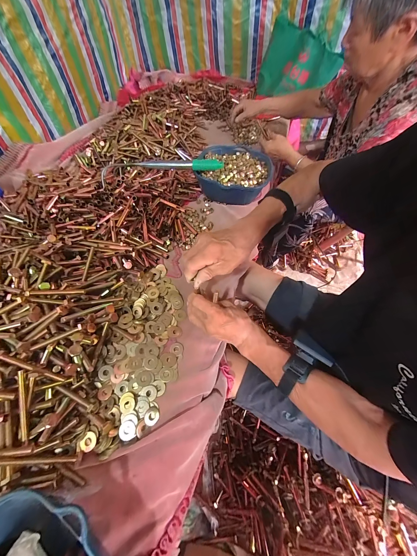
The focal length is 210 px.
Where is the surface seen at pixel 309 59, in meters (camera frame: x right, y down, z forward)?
(0.456, -0.989, 0.953)

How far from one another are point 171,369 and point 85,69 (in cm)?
137.9

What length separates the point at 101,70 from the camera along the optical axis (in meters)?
1.06

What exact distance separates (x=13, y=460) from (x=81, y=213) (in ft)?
1.65

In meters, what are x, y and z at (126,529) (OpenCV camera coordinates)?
(-0.106, 0.328, 0.274)

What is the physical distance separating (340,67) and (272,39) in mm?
349

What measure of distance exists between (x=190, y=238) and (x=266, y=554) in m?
0.78

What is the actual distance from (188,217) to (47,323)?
0.41m

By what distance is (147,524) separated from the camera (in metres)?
0.28

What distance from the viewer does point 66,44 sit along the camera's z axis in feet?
2.86

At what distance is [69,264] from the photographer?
481mm

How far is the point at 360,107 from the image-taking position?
0.63 meters

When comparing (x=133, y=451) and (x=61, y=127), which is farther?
(x=61, y=127)

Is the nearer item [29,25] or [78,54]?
[29,25]

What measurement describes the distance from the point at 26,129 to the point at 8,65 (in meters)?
0.18

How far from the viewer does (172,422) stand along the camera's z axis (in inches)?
12.99

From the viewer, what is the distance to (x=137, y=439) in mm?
319

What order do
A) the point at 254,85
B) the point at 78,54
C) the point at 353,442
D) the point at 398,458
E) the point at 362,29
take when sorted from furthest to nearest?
1. the point at 254,85
2. the point at 78,54
3. the point at 362,29
4. the point at 353,442
5. the point at 398,458

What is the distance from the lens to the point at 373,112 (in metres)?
0.58

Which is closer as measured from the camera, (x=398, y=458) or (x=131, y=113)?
(x=398, y=458)

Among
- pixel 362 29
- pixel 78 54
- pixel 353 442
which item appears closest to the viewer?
pixel 353 442

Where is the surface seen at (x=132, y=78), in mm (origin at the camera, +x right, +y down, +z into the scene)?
(-430, -1121, 1183)

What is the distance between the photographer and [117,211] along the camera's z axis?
1.734ft
